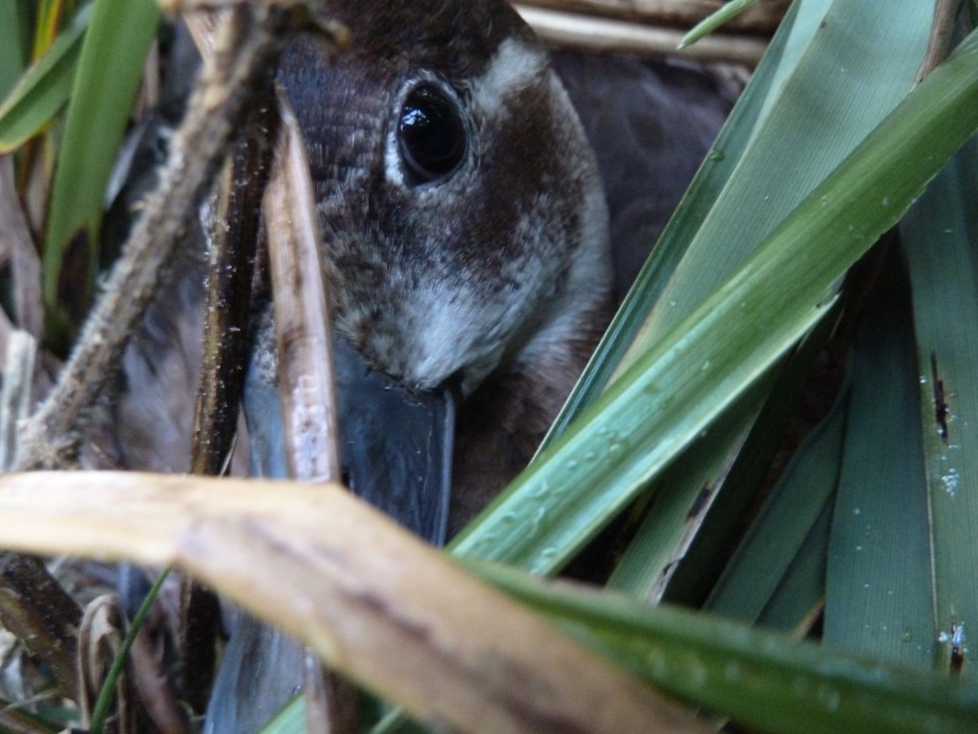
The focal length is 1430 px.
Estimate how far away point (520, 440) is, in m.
0.19
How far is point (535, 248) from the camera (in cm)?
19.4
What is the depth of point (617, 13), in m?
0.21
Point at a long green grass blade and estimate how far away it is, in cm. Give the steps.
Location: (882, 496)
Opposite edges: (879, 658), (887, 268)
Size in pixels = √((887 − 879)² + (658 − 268)²) = 390 px
Real size ≈ 4.2 cm
Distance = focal length × real size ÷ size in pixels = 1430 × 4.2 ÷ 390 = 15.4 cm
